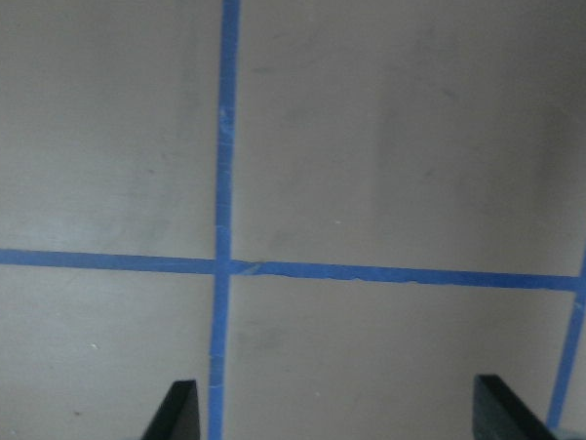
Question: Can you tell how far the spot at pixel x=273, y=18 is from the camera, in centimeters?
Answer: 25.7

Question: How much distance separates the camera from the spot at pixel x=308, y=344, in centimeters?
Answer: 30.1

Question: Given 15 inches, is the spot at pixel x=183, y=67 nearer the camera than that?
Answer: Yes

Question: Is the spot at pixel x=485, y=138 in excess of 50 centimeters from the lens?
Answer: No

